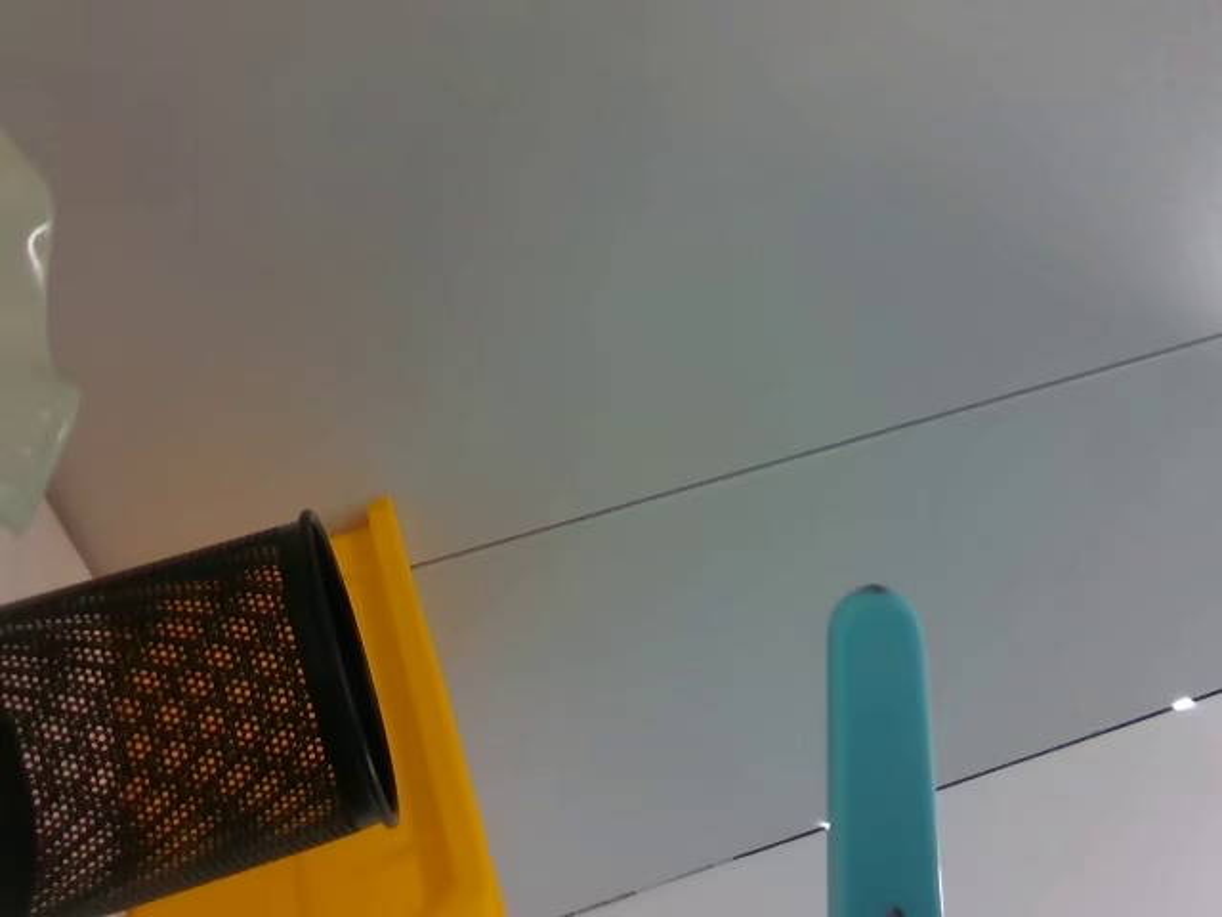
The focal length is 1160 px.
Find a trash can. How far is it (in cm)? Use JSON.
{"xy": [193, 736], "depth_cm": 25.7}
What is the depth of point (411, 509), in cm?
49.8
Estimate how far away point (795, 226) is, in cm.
46.0
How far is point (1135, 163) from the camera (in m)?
0.49
